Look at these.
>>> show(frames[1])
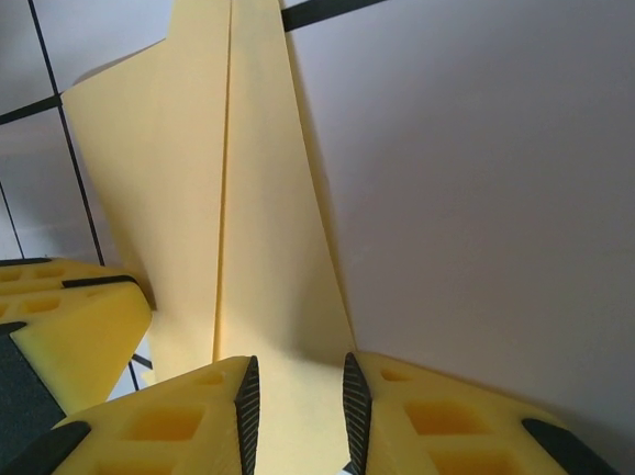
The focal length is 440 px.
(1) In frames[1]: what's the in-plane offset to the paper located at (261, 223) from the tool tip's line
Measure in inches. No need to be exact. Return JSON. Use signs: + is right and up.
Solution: {"right_in": 0, "up_in": 1}
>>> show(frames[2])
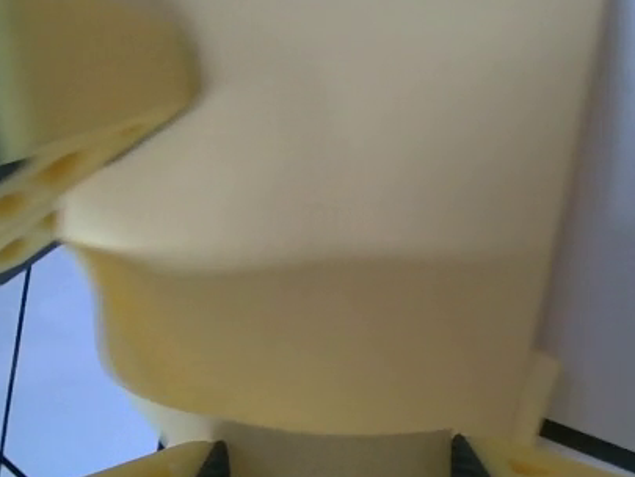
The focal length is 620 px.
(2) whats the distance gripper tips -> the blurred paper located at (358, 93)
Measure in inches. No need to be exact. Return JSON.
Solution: {"value_in": 3}
